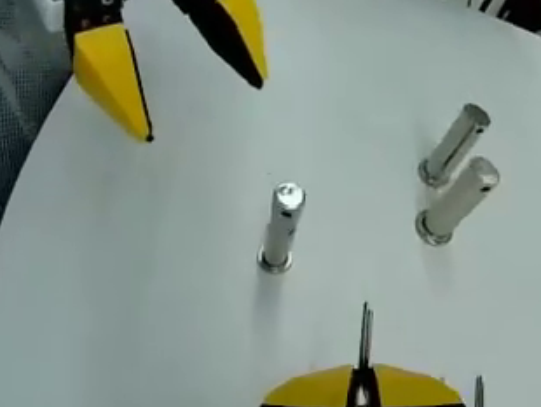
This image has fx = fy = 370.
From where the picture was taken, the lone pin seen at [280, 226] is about 16.1 centimetres away.
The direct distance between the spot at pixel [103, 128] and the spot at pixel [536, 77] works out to 48.8 centimetres.
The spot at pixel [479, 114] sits 19.6 centimetres from the camera.
